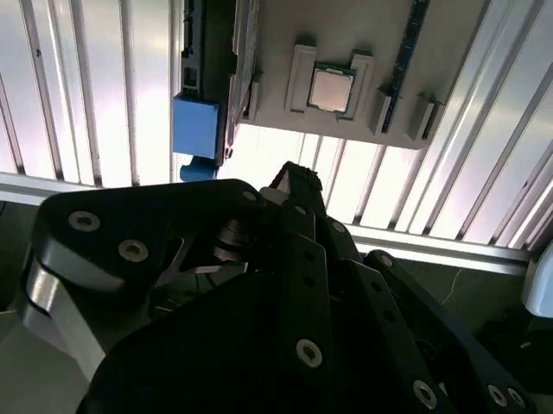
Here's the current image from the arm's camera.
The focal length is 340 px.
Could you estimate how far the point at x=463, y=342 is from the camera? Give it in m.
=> 0.090 m
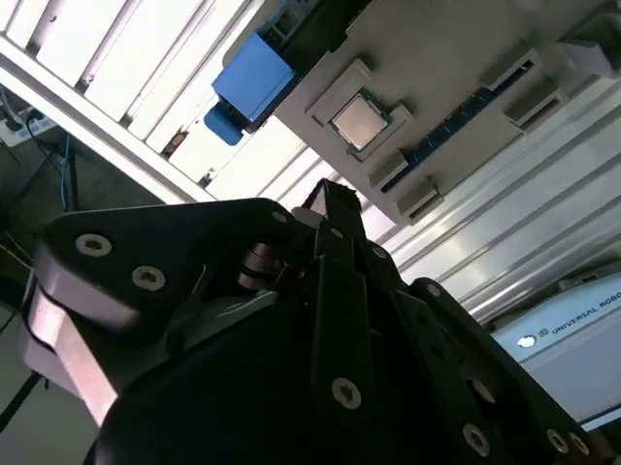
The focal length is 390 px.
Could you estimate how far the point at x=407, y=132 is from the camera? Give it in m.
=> 0.307 m
